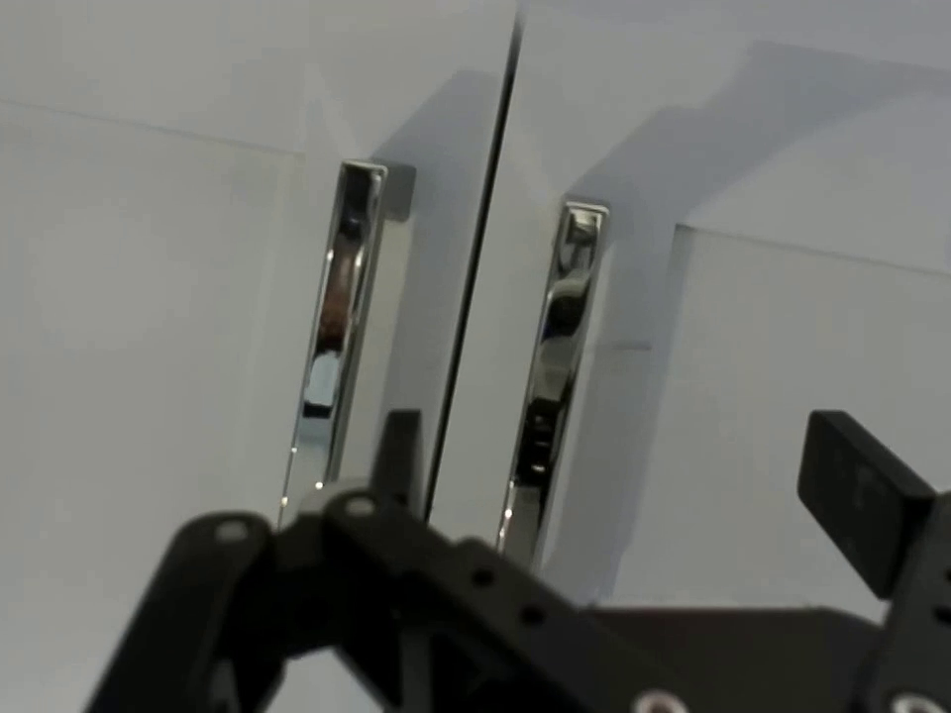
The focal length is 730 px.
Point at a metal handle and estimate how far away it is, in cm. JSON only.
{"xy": [376, 184], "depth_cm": 19.5}
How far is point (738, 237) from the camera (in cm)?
21.7
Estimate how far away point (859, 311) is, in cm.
21.5
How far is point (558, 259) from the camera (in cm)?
19.5
